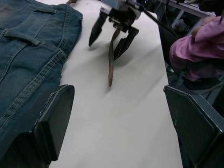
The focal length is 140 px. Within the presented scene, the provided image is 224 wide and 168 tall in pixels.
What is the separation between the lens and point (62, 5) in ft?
1.326

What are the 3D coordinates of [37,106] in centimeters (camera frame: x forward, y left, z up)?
(6.3, 3.4, -1.1)

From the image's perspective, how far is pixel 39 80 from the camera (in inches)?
8.84

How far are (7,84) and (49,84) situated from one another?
60 mm

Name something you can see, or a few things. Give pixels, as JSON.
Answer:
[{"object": "braided belt", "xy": [111, 66]}]

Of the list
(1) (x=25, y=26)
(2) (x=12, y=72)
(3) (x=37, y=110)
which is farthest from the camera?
(1) (x=25, y=26)

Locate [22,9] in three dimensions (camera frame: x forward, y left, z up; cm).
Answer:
(37.3, 24.3, 20.2)

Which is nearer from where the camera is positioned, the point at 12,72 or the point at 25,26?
the point at 12,72

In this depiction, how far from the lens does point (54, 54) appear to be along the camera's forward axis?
270mm

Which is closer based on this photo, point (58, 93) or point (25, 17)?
point (58, 93)

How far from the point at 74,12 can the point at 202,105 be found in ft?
1.385

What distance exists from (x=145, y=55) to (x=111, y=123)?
0.232m

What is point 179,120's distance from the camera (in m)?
0.080

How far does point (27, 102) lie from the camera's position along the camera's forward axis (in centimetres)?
19.6

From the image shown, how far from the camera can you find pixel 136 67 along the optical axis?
324 millimetres

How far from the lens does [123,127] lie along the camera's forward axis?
0.707 ft

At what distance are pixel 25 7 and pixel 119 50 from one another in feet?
1.000

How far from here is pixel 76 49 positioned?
1.039 ft
